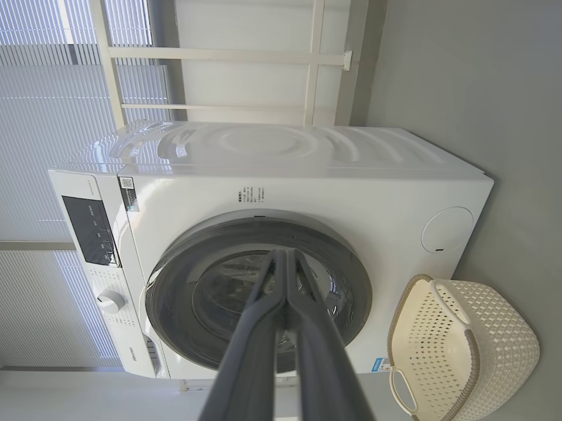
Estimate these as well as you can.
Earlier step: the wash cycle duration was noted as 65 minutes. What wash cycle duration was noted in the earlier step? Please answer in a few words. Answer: 65 minutes
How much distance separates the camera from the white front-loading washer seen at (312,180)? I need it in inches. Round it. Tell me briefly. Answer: 18 inches from the camera.
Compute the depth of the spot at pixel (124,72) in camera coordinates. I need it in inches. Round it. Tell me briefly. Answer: About 41 inches from the camera.
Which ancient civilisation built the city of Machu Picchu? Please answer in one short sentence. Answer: Machu Picchu was built by the Inca civilisation.
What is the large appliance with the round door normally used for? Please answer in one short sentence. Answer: It is normally used for washing laundry.
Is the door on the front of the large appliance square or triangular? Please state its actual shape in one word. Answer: Round
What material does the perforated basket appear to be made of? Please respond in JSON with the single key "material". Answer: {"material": "plastic"}
